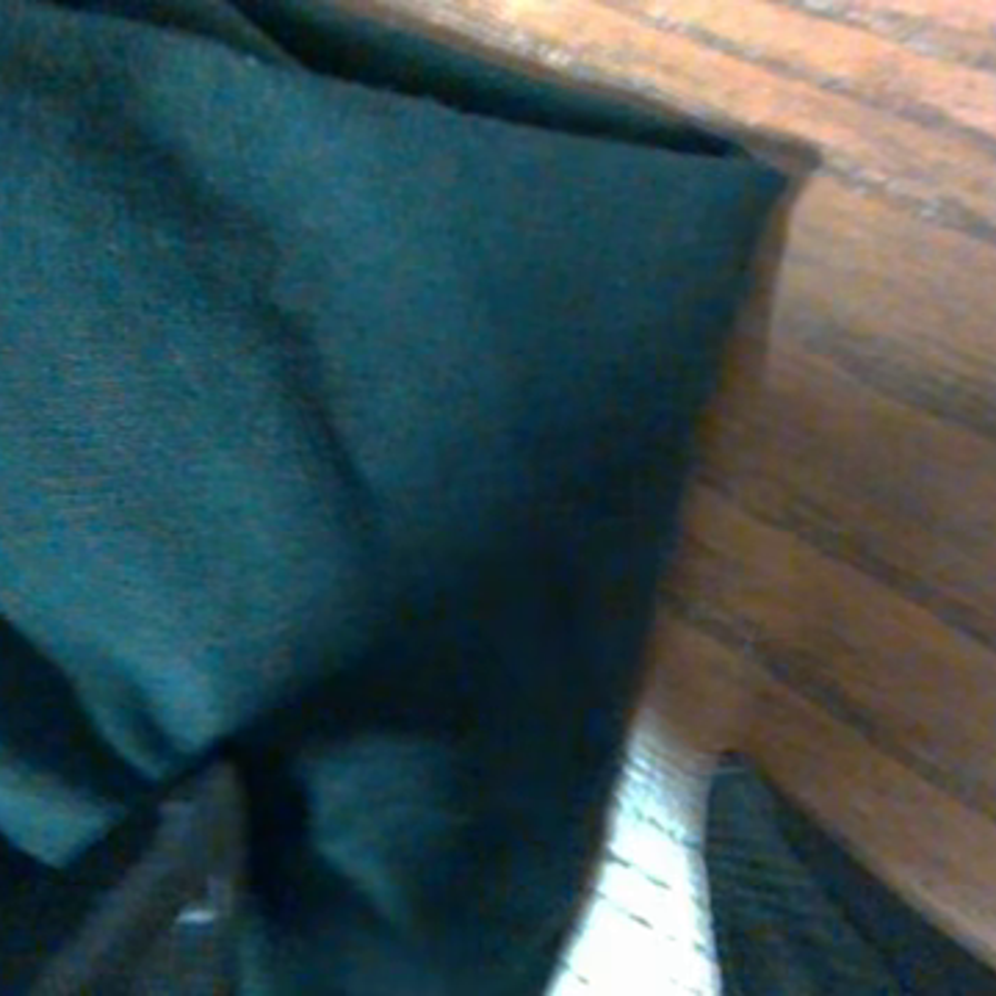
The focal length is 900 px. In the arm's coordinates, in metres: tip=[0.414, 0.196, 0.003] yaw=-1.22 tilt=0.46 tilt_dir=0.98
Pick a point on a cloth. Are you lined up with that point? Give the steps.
Cloth: at (161, 319)
Going straight down, the gripper lands at: (491, 790)
Gap right in the picture ≈ -0.040 m
Gap up in the picture ≈ 0.054 m
Picture right, in the arm's axes = (cos(yaw), sin(yaw)) = (cos(-1.22), sin(-1.22)) = (0.344, -0.939)
Picture up, in the arm's axes = (-sin(yaw), cos(yaw)) = (0.939, 0.344)
Move = gap right × picture right + gap up × picture up = -0.040 × (0.344, -0.939) + 0.054 × (0.939, 0.344) = (0.037, 0.056) m
Target = tip + move = (0.414, 0.196) + (0.037, 0.056) = (0.451, 0.252) m
Length of the move = √(0.037² + 0.056²) = 0.067 m
Lined up (within 0.02 m)? 0.067 ≥ 0.02, so no
